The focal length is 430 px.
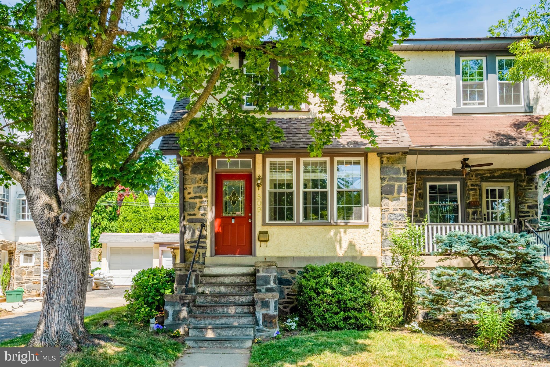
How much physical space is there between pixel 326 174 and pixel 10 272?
1472 centimetres

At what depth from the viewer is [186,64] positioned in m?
6.17

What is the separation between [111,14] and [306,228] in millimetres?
6070

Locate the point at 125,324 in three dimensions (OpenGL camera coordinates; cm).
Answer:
(-307, -290, -877)

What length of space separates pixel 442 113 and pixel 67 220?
954 cm

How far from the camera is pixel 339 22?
8.14 meters

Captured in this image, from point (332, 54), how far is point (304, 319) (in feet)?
17.6

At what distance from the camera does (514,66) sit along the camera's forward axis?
9.52 meters

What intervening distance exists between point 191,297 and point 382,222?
186 inches

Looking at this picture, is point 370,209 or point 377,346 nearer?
point 377,346

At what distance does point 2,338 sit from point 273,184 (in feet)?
21.0

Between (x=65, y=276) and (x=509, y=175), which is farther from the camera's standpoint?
(x=509, y=175)

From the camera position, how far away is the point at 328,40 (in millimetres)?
7828

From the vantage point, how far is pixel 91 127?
7090mm

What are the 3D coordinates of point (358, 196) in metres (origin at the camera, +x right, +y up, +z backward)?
(2.03, -0.32, -10.33)

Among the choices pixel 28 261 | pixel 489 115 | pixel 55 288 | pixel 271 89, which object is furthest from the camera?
pixel 28 261

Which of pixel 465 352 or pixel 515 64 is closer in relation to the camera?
pixel 465 352

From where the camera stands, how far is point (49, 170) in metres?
6.90

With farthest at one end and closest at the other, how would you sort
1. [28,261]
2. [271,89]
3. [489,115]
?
[28,261]
[489,115]
[271,89]

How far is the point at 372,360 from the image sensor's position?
21.4 ft

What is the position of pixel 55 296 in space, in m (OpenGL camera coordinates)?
(-3.32, -1.71, -6.44)

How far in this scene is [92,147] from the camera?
688 cm

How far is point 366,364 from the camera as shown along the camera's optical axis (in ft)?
20.8
